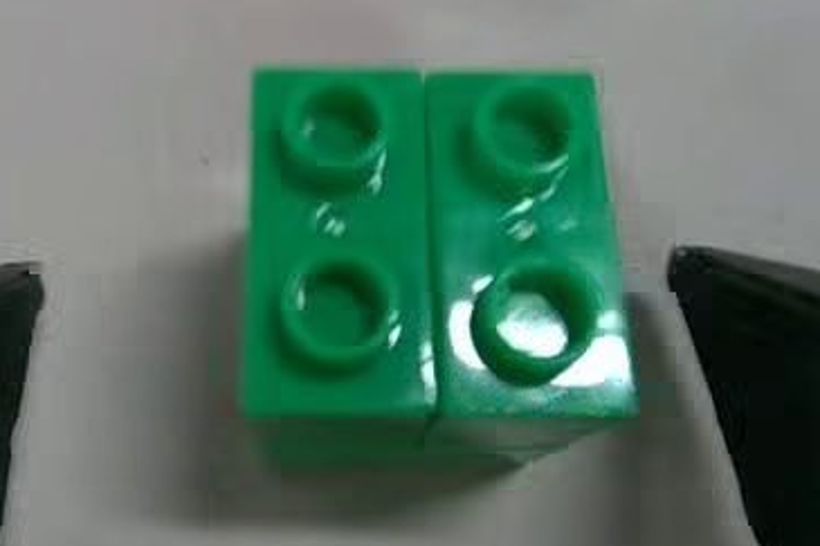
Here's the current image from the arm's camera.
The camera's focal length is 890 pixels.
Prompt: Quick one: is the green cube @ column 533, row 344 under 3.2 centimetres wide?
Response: yep

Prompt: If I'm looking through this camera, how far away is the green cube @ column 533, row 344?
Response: Depth: 7.8 centimetres.

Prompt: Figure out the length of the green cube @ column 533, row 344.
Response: 3.7 centimetres, roughly.

